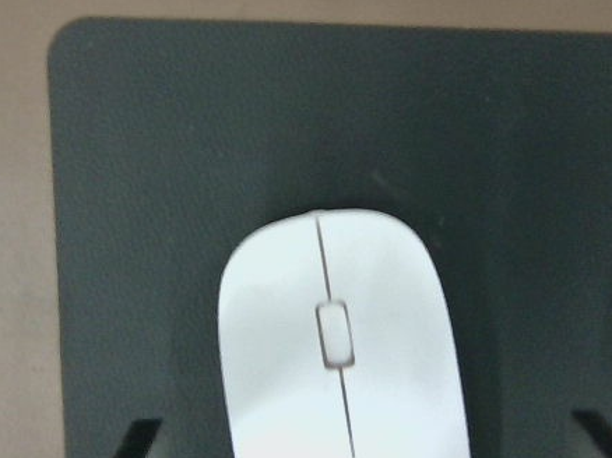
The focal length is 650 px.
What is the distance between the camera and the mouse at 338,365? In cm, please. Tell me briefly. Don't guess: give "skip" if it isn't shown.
Somewhere near 15.9 centimetres.
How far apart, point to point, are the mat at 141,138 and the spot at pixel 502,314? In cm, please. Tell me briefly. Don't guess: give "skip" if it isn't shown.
10.8 centimetres or so.
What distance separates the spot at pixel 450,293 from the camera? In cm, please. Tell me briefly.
Estimated at 17.8 centimetres.
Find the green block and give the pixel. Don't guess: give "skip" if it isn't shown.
skip
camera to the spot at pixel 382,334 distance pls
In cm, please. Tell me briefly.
Approximately 15.9 centimetres.
